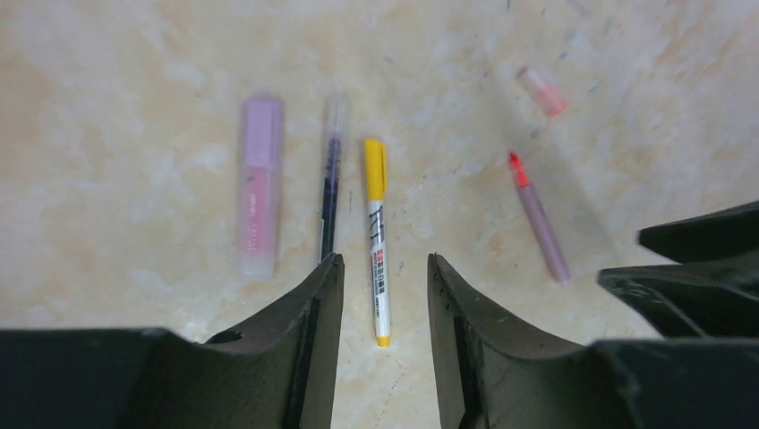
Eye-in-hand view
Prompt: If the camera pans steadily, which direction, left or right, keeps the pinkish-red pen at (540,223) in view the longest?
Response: right

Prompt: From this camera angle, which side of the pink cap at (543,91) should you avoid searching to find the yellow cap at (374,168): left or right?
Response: right

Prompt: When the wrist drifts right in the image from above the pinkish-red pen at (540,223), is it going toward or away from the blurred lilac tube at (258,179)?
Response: away from

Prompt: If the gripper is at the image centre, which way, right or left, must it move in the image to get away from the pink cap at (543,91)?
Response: left

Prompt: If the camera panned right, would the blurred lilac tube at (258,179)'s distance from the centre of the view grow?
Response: yes

